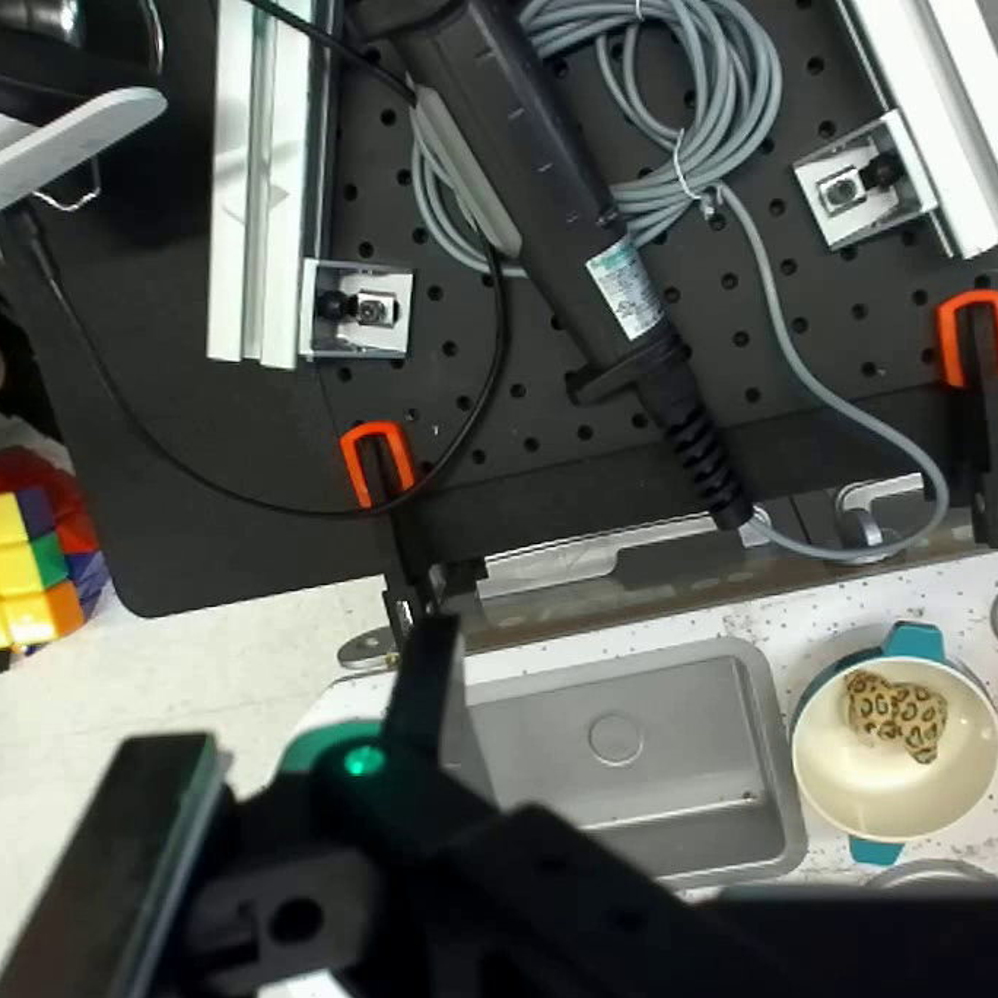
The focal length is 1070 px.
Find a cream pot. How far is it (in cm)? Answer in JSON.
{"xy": [868, 788], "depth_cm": 66.6}
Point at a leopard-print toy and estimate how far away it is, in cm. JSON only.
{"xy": [896, 714], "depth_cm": 65.1}
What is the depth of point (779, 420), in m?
0.517
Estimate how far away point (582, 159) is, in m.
0.441
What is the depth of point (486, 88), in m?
0.420
